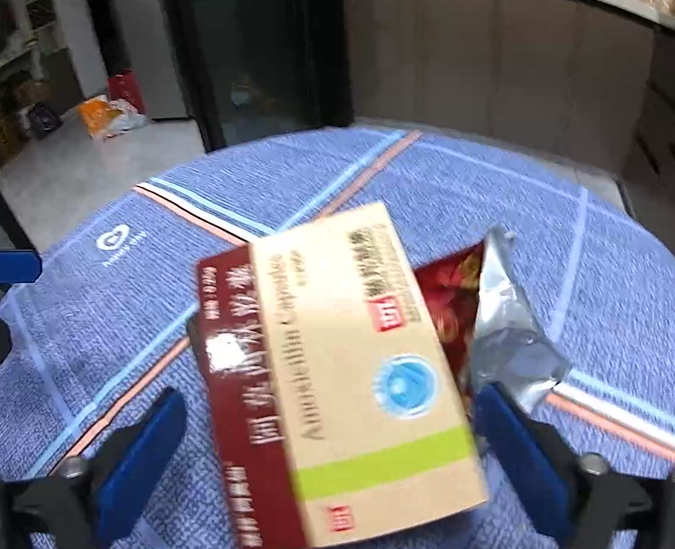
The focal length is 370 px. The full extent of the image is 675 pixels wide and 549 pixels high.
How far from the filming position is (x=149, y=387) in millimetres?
161

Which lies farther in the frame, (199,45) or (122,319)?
(199,45)

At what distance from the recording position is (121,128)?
6.841 feet

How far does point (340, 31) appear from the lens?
1.277 meters

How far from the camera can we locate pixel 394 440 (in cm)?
9.3

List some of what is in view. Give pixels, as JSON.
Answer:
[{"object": "dark glass cabinet", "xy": [262, 6]}]

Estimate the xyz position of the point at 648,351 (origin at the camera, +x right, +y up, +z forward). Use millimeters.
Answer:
(167, -40, 143)

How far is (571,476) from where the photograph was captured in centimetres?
6.0

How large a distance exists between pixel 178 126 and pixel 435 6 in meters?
1.575

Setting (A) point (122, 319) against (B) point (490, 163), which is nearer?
(A) point (122, 319)

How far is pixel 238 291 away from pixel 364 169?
18.6cm

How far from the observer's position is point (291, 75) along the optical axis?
143.8 centimetres

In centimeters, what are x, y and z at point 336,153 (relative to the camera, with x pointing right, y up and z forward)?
(-0.1, 10.0, 29.6)

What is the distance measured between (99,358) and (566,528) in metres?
0.219

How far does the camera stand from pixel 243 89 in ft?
3.979

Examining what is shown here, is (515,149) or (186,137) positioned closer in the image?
(515,149)

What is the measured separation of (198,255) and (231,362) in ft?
0.442

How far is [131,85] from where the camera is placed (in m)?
1.982
